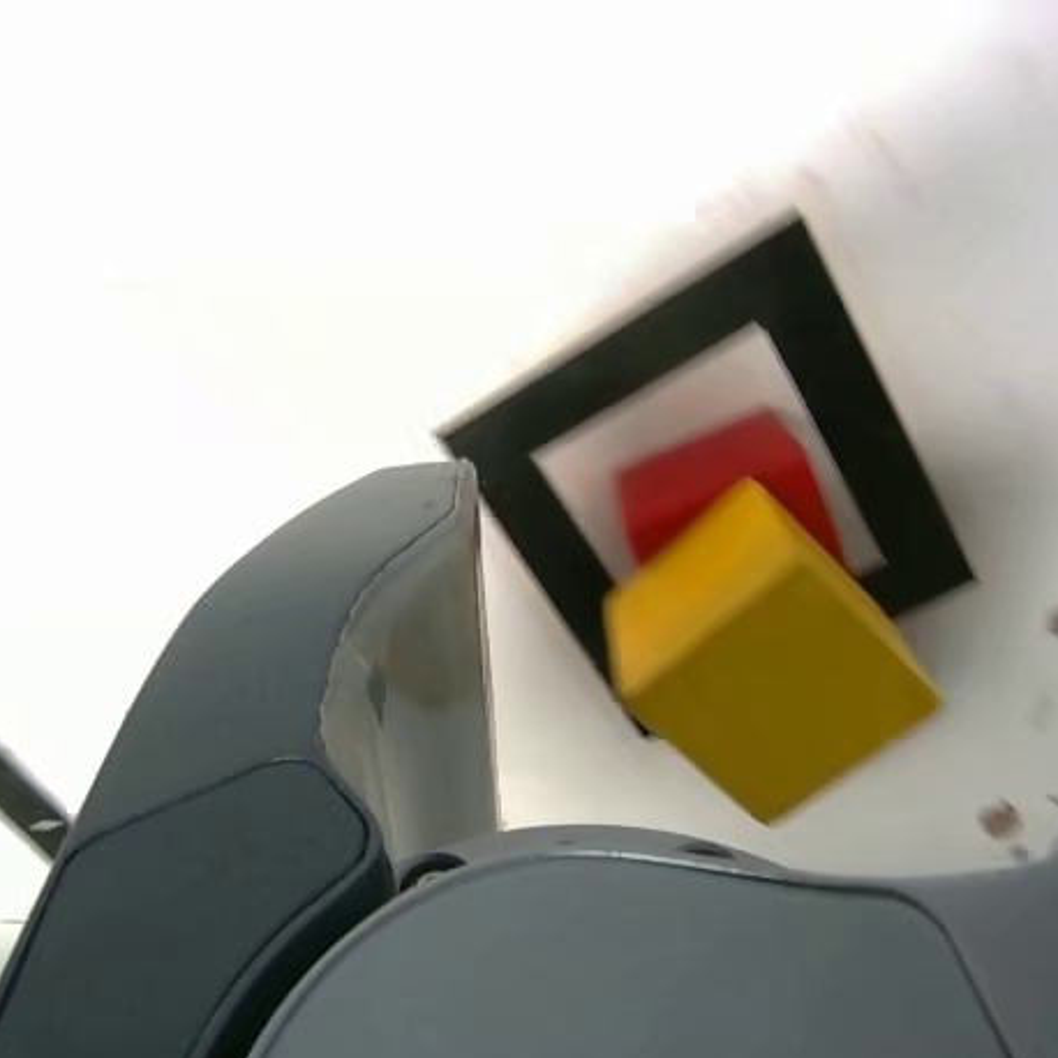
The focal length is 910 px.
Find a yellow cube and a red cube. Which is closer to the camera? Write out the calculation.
Yellow cube: at (758, 659), depth ≈ 15.9 cm
Red cube: at (671, 486), depth ≈ 20.2 cm
Comparison: 15.9 < 20.2
Closer to the camera: yellow cube
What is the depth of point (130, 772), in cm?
7.6
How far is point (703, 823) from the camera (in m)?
0.268
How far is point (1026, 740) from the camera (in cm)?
24.8
